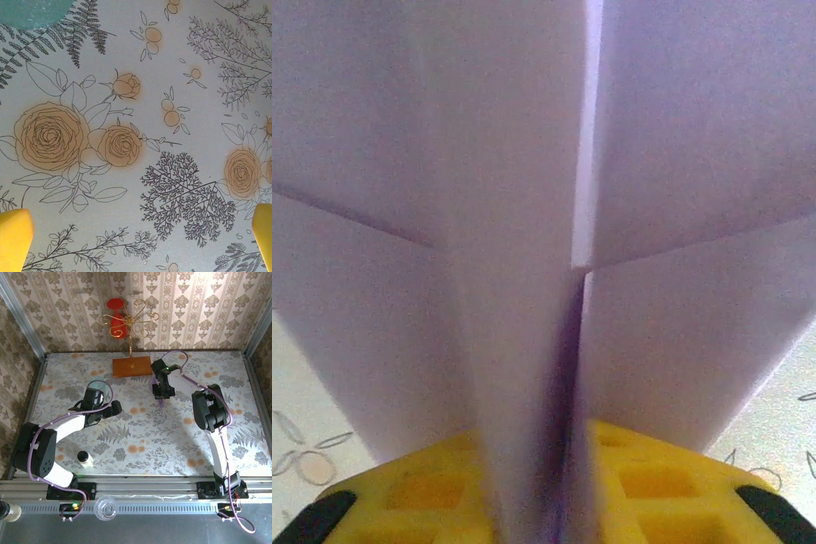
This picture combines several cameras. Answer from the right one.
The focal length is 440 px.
Tell me how to nudge the arm so it's aiming right at the paper plane near (x=546, y=204). (in centimeters)
0.1 cm right / 4.7 cm up
